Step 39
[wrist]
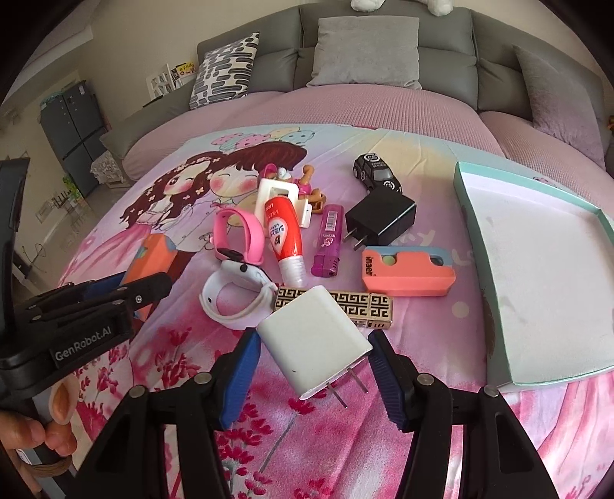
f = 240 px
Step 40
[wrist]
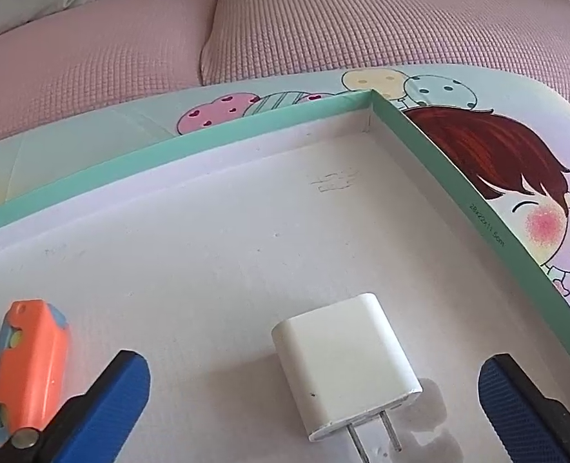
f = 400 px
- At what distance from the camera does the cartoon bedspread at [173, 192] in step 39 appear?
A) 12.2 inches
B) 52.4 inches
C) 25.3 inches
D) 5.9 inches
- A
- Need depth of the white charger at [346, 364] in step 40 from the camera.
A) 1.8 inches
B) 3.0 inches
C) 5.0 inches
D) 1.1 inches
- C
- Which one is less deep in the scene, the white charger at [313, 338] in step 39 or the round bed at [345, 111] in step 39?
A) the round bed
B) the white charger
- B
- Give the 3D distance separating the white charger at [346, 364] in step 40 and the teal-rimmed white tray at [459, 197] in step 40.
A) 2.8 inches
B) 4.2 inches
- B
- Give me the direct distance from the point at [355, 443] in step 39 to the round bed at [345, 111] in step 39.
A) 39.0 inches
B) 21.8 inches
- B
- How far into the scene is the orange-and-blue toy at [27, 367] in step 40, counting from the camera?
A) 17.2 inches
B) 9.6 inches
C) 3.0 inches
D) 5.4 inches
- D
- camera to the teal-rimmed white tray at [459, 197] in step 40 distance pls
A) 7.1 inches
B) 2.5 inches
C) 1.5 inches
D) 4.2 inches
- A
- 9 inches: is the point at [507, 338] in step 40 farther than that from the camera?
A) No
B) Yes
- A
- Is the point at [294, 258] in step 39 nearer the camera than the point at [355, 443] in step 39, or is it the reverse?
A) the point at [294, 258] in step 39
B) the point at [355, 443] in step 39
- B
